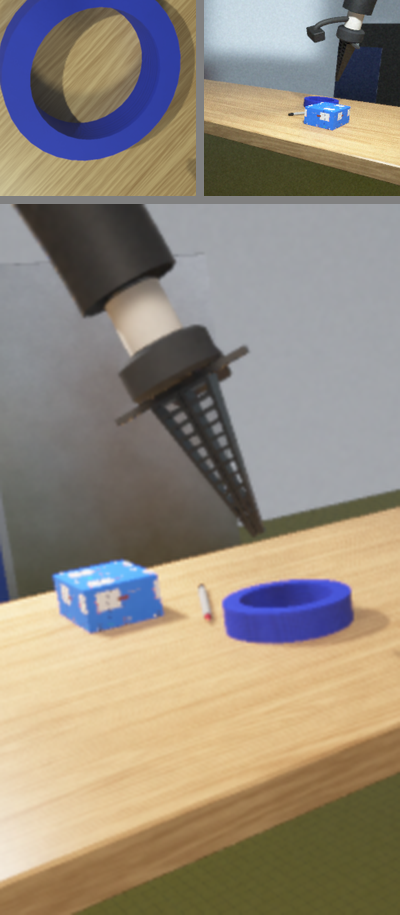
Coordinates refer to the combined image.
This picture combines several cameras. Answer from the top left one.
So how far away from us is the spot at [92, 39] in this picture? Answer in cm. 20 centimetres
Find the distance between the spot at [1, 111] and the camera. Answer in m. 0.20 metres
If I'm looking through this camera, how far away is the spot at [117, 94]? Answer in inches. 9 inches
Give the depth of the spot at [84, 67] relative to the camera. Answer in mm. 209 millimetres
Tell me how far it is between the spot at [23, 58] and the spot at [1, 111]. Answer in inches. 2 inches
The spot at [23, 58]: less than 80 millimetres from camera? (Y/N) N
